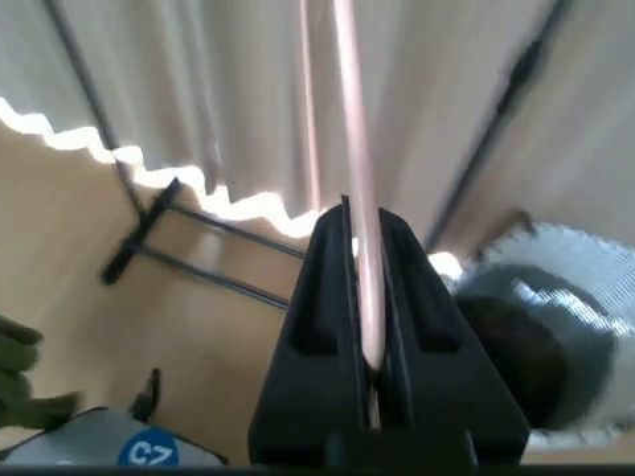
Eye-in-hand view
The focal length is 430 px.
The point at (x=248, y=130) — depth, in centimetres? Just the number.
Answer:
104.2
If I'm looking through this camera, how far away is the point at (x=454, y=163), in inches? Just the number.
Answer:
34.9
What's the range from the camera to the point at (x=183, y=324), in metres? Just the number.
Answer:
1.113
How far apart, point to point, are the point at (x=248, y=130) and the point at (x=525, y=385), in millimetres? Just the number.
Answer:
882
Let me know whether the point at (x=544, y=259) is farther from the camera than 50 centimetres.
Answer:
yes
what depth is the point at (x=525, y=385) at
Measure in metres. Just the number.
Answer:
0.975
